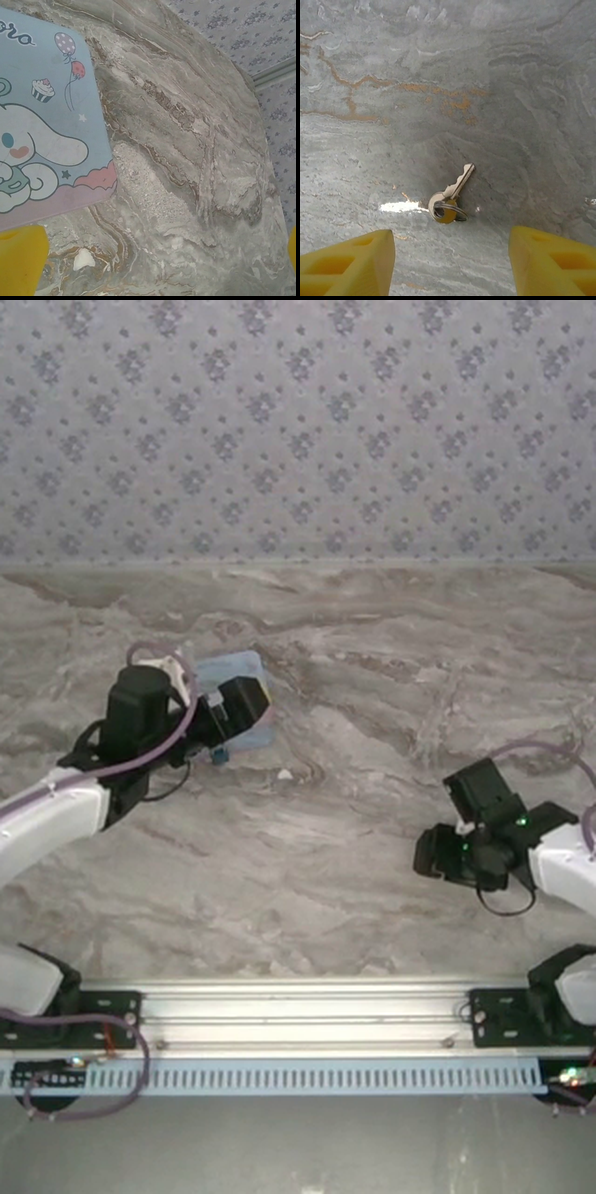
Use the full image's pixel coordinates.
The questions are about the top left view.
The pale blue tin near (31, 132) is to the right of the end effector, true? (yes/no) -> no
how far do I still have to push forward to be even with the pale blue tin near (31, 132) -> 5.9 cm
